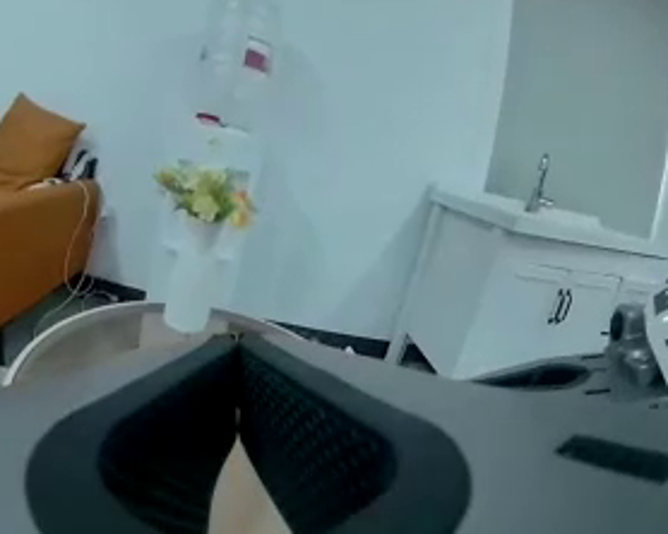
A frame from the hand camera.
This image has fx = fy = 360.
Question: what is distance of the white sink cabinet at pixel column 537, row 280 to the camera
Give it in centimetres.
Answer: 121.2 cm.

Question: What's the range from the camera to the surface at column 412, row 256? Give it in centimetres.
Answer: 161.2 cm.

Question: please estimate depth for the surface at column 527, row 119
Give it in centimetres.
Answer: 151.0 cm.

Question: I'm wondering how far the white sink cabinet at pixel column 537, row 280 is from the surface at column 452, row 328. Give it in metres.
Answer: 0.319 m.

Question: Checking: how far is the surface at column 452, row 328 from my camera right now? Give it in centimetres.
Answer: 134.0 cm.

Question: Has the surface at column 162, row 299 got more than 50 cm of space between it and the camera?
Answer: Yes.

